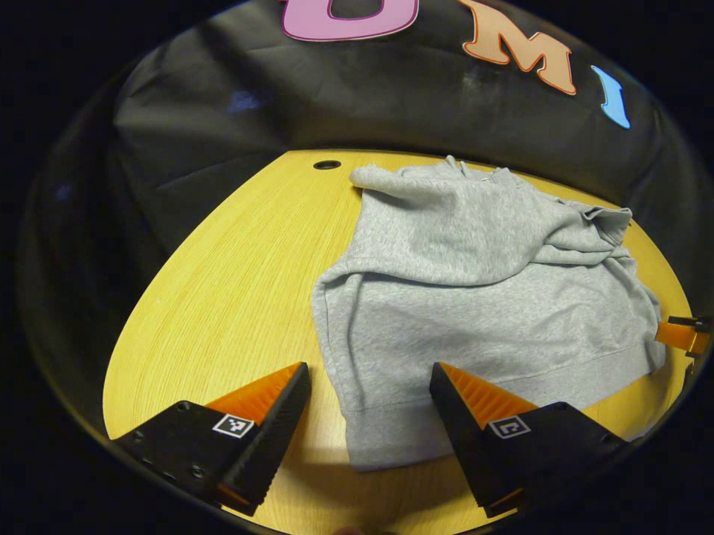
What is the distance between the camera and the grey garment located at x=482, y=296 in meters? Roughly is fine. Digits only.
0.18

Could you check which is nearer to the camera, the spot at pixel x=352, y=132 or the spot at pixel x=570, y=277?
spot at pixel x=570, y=277

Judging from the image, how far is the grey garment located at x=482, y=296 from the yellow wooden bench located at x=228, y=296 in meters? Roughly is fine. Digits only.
0.22

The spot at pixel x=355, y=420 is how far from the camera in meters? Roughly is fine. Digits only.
0.11

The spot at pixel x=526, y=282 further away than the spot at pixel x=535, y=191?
no

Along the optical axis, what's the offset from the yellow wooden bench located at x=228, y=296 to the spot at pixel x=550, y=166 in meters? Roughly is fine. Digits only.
0.21

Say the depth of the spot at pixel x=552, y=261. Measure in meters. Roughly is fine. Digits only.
0.19

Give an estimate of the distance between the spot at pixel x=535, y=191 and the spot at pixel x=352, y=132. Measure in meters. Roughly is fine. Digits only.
0.39

